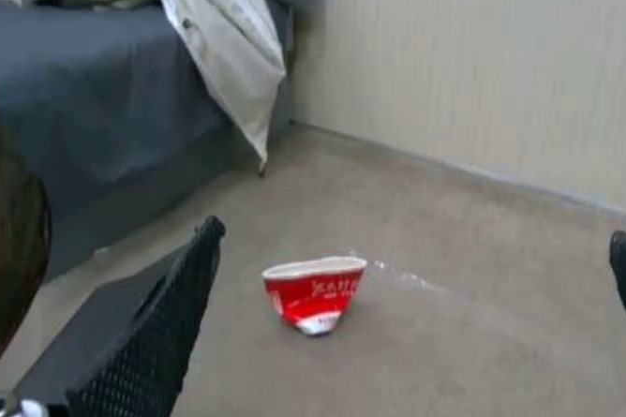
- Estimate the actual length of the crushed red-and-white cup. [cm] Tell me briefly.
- The estimated length of the crushed red-and-white cup is 13.2 cm.
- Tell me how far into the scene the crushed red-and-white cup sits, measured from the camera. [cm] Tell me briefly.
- The crushed red-and-white cup sits 72.1 cm from the camera.
